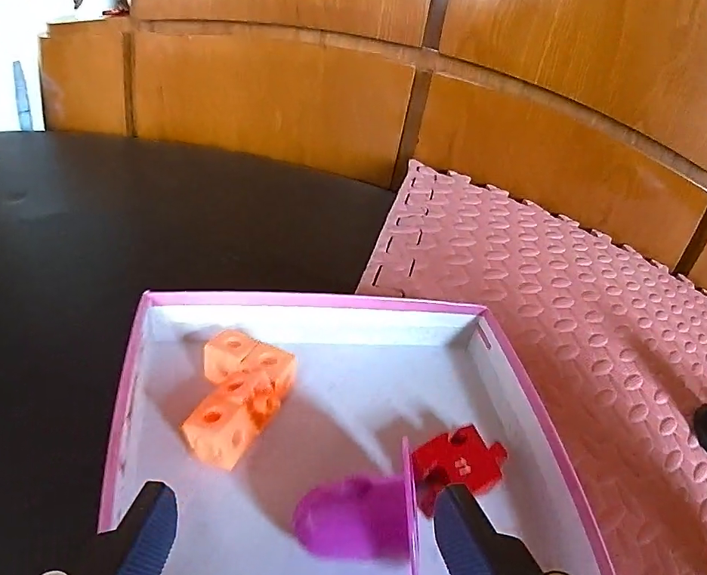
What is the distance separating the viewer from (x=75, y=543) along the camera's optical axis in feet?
0.518

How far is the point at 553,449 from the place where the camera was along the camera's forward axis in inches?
7.44

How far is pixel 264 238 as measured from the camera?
38.3 cm

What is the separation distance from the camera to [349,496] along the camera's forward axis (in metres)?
0.145

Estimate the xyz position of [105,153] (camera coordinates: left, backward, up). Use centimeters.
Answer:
(30.8, -52.0, 18.5)

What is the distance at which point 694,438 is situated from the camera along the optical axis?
0.263 m

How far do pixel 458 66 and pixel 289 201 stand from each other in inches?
9.25

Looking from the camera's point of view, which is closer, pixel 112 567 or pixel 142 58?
pixel 112 567

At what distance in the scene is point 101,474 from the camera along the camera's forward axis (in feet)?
0.623

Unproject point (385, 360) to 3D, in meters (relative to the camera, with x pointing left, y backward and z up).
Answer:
(-0.017, -0.246, -0.039)

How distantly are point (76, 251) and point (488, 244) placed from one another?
34.8cm

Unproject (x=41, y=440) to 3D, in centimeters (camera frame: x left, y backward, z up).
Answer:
(16.6, -19.7, -7.6)

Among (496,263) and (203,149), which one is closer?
(496,263)

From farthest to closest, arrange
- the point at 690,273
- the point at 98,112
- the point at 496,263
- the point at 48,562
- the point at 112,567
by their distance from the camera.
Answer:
1. the point at 98,112
2. the point at 690,273
3. the point at 496,263
4. the point at 48,562
5. the point at 112,567

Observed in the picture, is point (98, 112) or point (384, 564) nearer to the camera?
point (384, 564)

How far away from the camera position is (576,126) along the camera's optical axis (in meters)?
0.447

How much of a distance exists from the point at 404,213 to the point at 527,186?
0.193 m

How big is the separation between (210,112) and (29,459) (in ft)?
1.570

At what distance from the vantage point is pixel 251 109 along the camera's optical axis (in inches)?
21.09

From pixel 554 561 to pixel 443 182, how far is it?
1.274ft

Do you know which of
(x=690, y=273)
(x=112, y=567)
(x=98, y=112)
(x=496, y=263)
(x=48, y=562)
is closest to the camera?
(x=112, y=567)

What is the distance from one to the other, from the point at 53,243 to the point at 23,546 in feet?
0.908

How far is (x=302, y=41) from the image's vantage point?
1.564 feet
